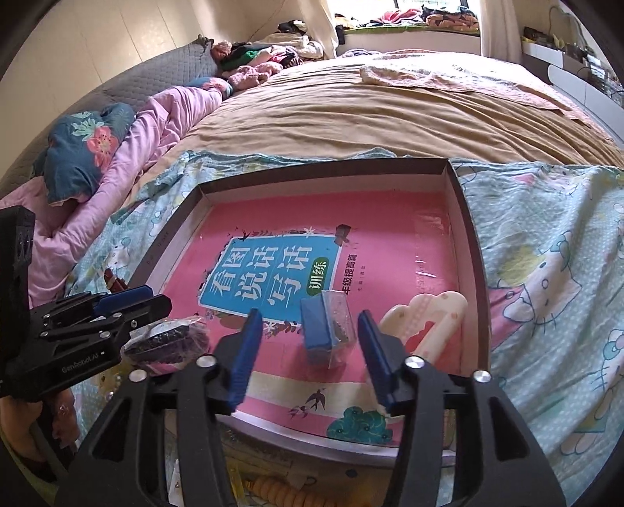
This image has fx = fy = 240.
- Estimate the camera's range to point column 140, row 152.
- 577 mm.
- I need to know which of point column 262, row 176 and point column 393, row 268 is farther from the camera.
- Point column 262, row 176.
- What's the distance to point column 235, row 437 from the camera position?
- 107 mm.
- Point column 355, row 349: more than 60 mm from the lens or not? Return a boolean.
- True
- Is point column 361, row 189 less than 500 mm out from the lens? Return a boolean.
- True
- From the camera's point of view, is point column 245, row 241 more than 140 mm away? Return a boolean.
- True
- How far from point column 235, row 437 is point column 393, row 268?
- 157 mm.
